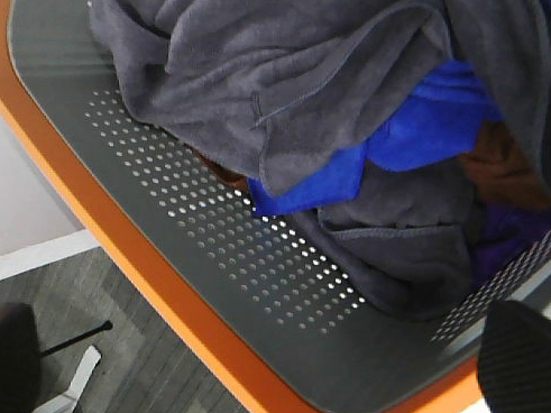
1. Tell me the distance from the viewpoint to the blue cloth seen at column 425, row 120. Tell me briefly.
338mm or so.
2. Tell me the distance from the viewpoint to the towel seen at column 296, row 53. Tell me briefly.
350mm or so.
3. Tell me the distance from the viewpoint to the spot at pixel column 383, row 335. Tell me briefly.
348mm or so.
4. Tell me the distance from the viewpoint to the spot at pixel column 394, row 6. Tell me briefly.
288mm or so.
